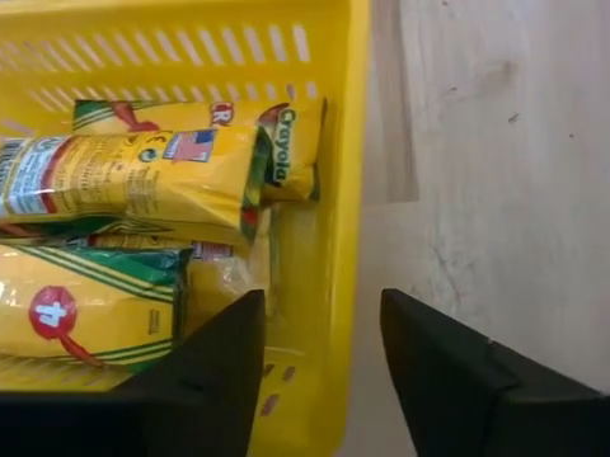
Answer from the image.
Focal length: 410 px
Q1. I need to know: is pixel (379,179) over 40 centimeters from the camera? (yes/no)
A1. No.

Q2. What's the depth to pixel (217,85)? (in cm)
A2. Around 14 centimeters.

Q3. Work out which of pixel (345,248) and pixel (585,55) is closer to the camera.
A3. Pixel (345,248).

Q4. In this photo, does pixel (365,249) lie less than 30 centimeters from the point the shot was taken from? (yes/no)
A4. Yes.

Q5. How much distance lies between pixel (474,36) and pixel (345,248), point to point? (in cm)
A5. Around 11 centimeters.

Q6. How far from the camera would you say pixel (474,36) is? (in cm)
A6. Around 16 centimeters.

